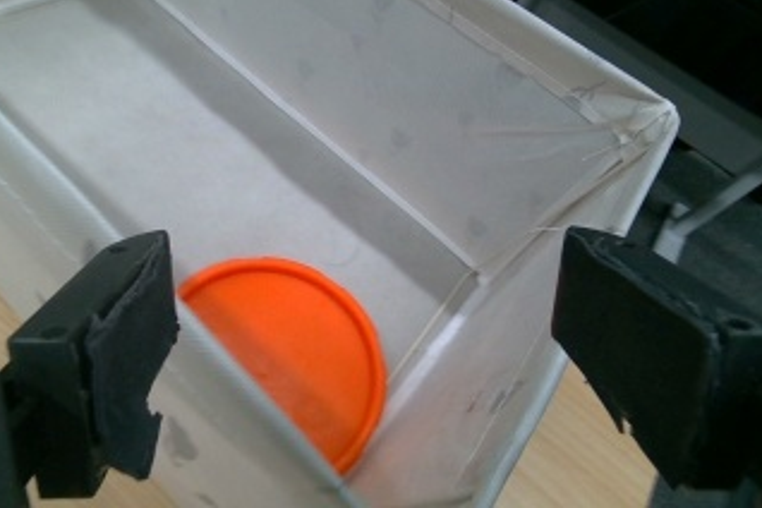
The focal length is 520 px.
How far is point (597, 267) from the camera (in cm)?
8.4
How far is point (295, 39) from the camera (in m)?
0.428
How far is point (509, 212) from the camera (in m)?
0.378
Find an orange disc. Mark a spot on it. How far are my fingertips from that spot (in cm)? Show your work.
Where the fingertips would meet: pixel (363, 250), depth ≈ 11.2 cm
Orange disc: pixel (288, 353), depth ≈ 32.3 cm
Ahead = object depth - fingertip depth = 32.3 - 11.2 = 21.1 cm
Right of the fingertips ≈ -3.0 cm
Down from the fingertips ≈ 7.6 cm
Distance = √(ahead² + right² + down²) = √(21.1² + (-3.0)² + 7.6²) = 22.6 cm
